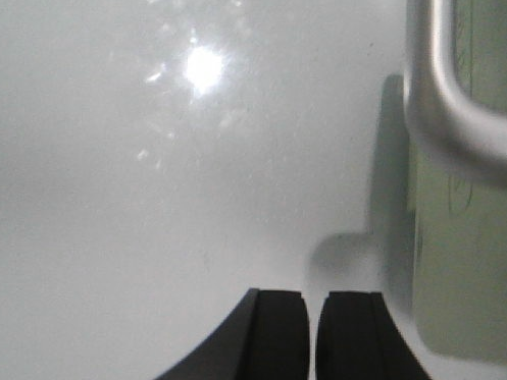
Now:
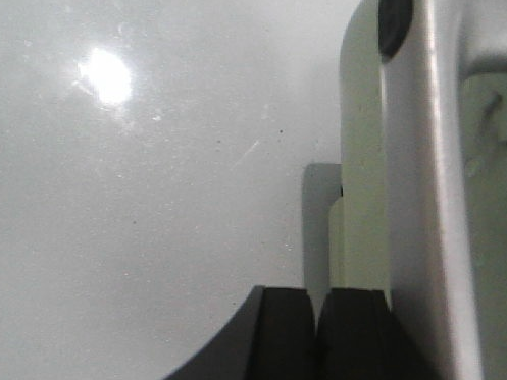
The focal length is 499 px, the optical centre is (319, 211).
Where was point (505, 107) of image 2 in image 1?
out of view
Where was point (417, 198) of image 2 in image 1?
out of view
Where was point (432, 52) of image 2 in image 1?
out of view
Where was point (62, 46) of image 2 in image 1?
out of view
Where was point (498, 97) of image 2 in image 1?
out of view
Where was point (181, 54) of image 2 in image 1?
out of view
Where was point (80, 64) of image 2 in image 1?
out of view
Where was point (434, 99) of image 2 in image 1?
out of view
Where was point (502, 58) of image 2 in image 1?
out of view
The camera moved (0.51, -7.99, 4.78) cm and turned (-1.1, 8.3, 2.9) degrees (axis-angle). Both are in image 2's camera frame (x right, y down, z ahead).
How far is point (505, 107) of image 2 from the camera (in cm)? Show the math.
Same point in image 1: out of view, so can't triangulate
Estimated depth ≈ 14.5 cm
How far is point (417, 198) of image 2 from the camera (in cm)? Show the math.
Same point in image 1: out of view, so can't triangulate
Estimated depth ≈ 11.2 cm
